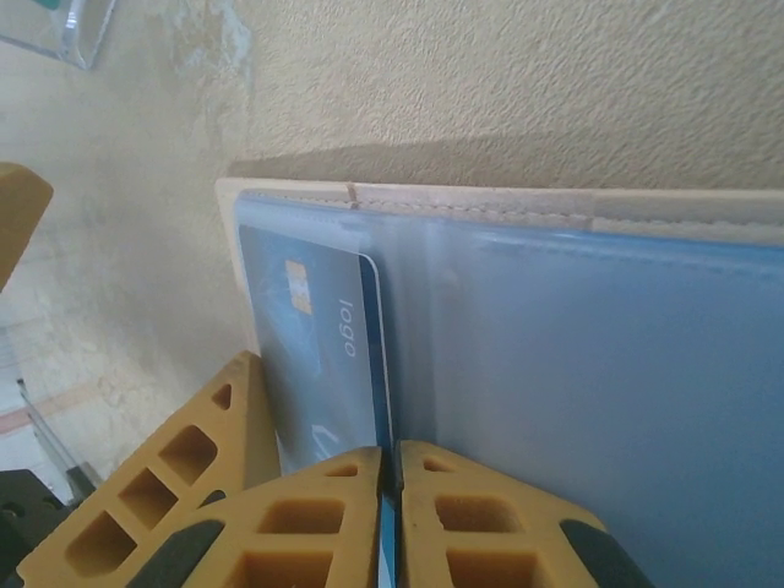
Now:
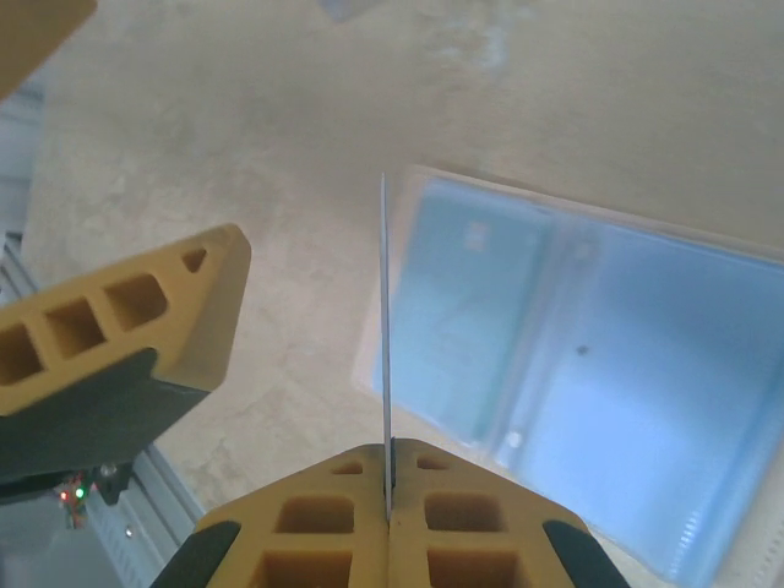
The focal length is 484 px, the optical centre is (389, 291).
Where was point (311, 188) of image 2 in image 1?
[161, 291]
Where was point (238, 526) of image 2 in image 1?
on the gripper
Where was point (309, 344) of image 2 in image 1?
hidden
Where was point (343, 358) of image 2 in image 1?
hidden
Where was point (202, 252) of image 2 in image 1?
moved
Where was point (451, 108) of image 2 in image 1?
[229, 140]
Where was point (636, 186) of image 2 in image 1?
[503, 187]
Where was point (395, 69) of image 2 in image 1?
[160, 109]
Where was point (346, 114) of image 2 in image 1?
[148, 188]
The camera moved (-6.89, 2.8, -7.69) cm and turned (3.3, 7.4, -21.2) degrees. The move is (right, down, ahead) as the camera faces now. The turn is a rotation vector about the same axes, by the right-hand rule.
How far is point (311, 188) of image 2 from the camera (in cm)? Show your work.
In image 1: (161, 291)
Lens distortion: small
Without the rotation = (161, 291) rotated by (-3.3, -7.4, 21.2) degrees = (93, 219)
Parallax in x = 93 - 311 = -218 px
Pixels from centre = 93 - 389 = -296 px
Depth = (focal length * move right - pixels from centre * move ahead) / parallax = (484 * (-6.89) - (-296) * (-7.69)) / (-218) = (-3334.76 - 2276.24) / (-218) = -5611 / (-218) = 25.7 cm
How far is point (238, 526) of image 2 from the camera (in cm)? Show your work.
In image 1: it moves with the camera, so can't triangulate
Depth ~ 6.2 cm
